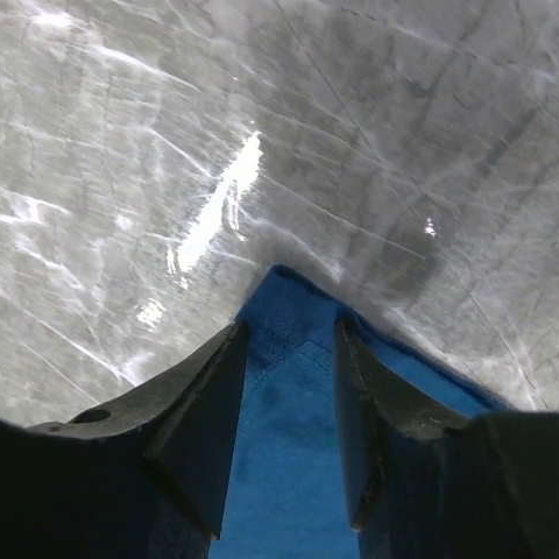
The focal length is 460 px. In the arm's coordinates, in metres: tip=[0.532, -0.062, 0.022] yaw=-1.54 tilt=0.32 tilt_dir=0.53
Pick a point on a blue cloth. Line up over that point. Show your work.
Blue cloth: pixel (285, 511)
Where the gripper would land: (290, 326)
Gap right in the image ≈ -0.005 m
Gap up in the image ≈ -0.117 m
Image right, in the arm's axes = (cos(yaw), sin(yaw)) = (cos(-1.54), sin(-1.54)) = (0.031, -1.000)
Image up, in the arm's axes = (-sin(yaw), cos(yaw)) = (1.000, 0.031)
Move = gap right × image right + gap up × image up = -0.005 × (0.031, -1.000) + (-0.117) × (1.000, 0.031) = (-0.117, 0.001) m
New position = tip + move = (0.532, -0.062) + (-0.117, 0.001) = (0.415, -0.061) m
Length of the move = √((-0.117)² + 0.001²) = 0.117 m
Lined up already (within 0.02 m)? 0.117 ≥ 0.02, so no
